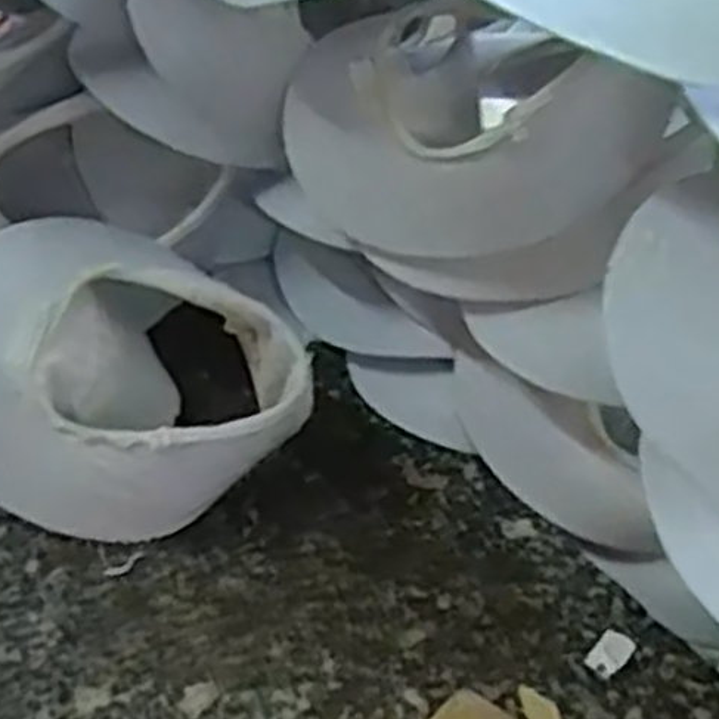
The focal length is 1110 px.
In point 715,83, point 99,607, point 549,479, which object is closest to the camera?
point 715,83

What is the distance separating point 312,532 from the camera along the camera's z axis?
1.468 feet

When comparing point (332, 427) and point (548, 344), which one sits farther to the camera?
point (332, 427)

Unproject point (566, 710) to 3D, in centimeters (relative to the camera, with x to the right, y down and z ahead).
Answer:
(7.3, 12.3, 39.9)

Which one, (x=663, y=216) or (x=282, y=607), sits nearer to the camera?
(x=663, y=216)

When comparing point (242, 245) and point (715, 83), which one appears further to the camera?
point (242, 245)

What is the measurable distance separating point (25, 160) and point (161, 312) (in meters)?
0.09

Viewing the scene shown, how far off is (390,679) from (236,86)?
0.822ft

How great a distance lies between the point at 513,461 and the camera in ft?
1.56

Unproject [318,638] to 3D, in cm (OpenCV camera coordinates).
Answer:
(-1.5, 10.1, 41.6)

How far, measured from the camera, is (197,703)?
0.40m

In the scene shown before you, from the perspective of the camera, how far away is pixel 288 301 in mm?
538

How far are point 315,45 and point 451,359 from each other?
14.7 centimetres

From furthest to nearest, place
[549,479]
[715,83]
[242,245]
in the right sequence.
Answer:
[242,245]
[549,479]
[715,83]

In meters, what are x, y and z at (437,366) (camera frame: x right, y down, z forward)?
(0.035, 0.003, 0.492)

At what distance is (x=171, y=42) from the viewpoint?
461 millimetres

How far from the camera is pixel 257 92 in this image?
48.0cm

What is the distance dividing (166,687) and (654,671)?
175 millimetres

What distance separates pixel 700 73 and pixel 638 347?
3.37 inches

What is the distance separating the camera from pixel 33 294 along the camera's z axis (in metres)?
0.46

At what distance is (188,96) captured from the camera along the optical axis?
0.48m

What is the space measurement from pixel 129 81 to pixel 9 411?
0.15 m

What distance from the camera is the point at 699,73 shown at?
0.32 m
